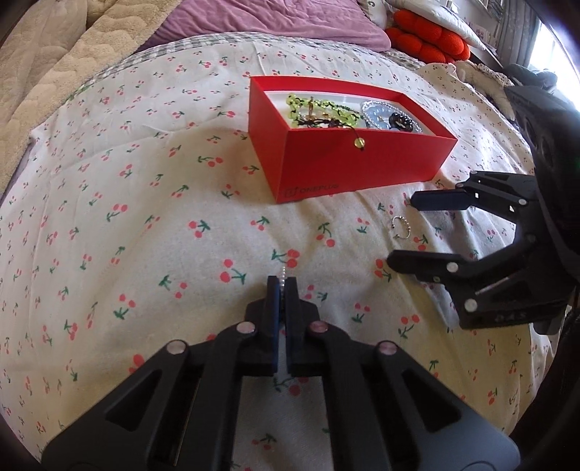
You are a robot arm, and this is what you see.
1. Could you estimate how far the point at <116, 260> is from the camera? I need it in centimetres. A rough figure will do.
11 centimetres
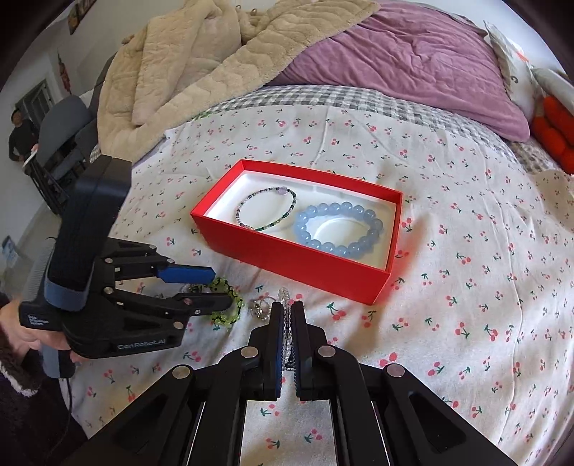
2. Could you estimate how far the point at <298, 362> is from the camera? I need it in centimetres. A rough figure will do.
7 centimetres
